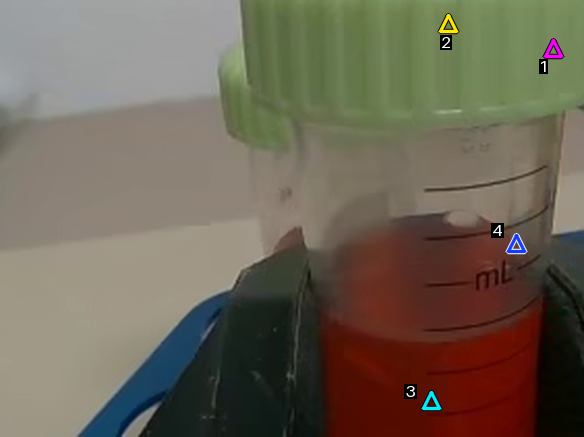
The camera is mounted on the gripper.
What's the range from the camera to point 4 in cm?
Point 4 lies at roughly 7.5 centimetres from the camera.
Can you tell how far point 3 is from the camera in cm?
Point 3 sits 7.8 centimetres from the camera.
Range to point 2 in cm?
The depth at point 2 is 6.2 centimetres.
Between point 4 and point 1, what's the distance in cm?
As the crow flies, point 4 to point 1 is 1.8 centimetres.
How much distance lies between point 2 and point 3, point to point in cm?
The direct distance between point 2 and point 3 works out to 3.6 centimetres.
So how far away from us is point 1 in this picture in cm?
Point 1 sits 6.6 centimetres from the camera.
